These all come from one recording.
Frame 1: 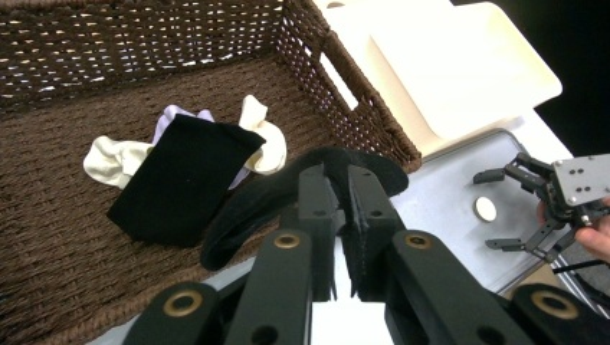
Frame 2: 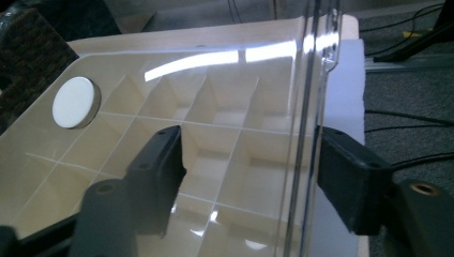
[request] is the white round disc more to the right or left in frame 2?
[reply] left
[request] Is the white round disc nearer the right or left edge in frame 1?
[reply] right
